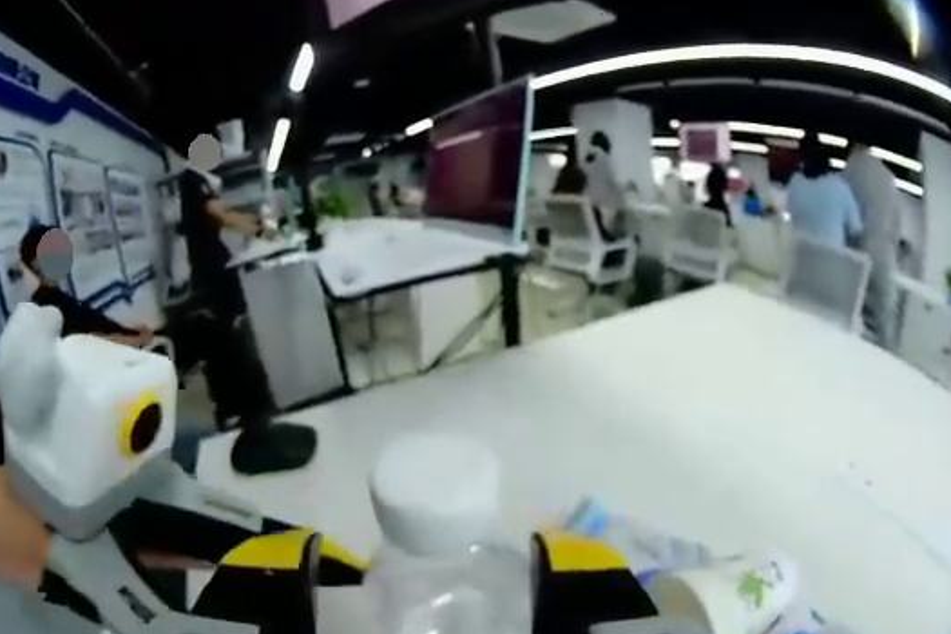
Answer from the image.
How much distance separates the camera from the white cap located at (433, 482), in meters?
The depth is 0.088 m.

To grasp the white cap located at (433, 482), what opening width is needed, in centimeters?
About 3.0 cm, judging by the image.

